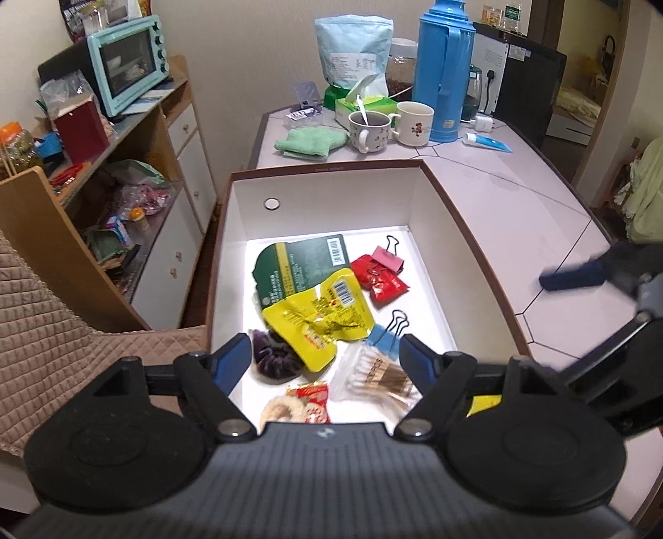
The brown-rimmed box at pixel (332, 168) sits 361 millimetres from the camera.
Edge to edge, the purple scrunchie at pixel (274, 359) spans 40 millimetres.
Straight-line distance, the brown-rimmed box at pixel (332, 168) to the purple scrunchie at pixel (274, 359): 228 millimetres.
